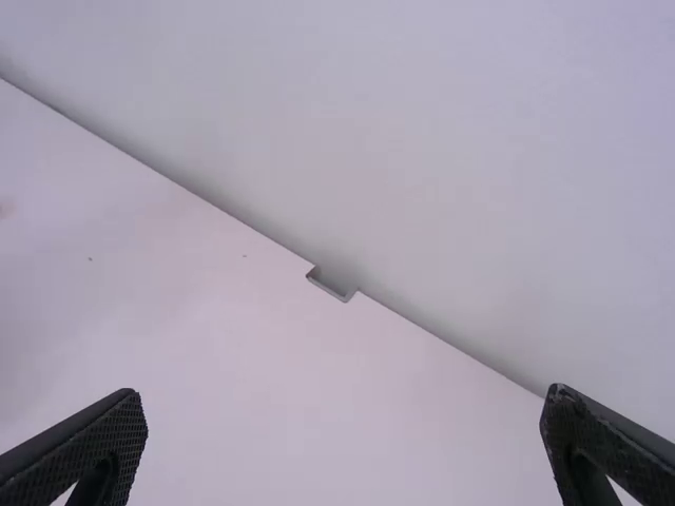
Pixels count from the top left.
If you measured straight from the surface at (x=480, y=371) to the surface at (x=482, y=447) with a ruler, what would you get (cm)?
Best guess: 9.7 centimeters.
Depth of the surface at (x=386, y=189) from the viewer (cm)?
Close to 47.6 centimeters.
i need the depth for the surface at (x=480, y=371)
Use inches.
Roughly 19.4 inches.
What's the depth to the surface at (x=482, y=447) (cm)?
It's about 41.7 centimeters away.
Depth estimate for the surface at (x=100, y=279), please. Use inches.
Approximately 17.7 inches.
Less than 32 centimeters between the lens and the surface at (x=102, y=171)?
no
